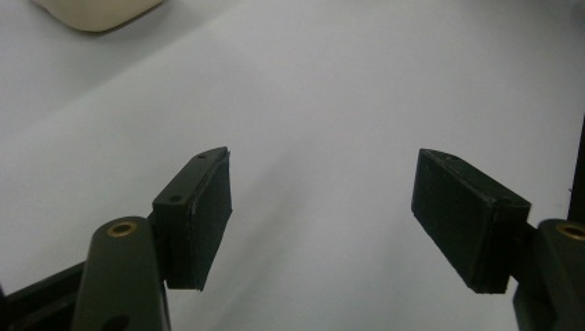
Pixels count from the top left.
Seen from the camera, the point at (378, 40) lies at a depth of 245mm.
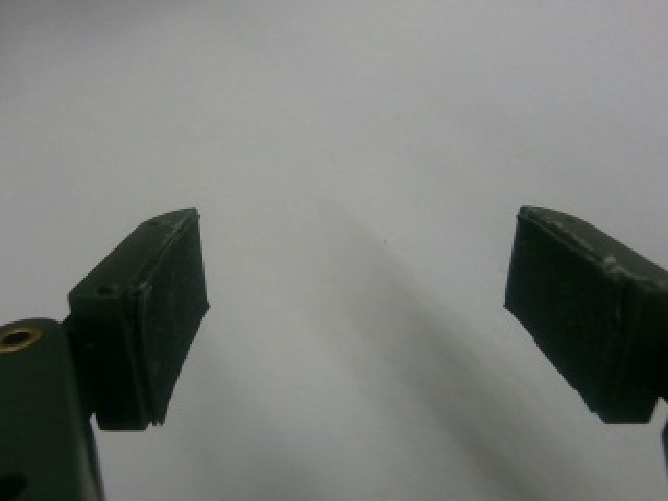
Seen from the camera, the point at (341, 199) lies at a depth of 177mm.
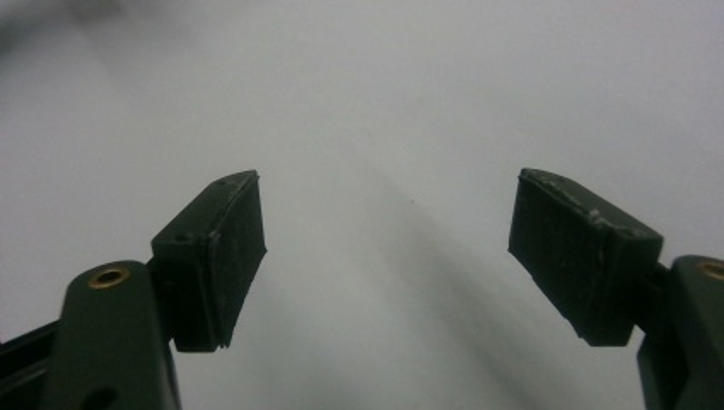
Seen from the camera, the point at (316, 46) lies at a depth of 234mm.
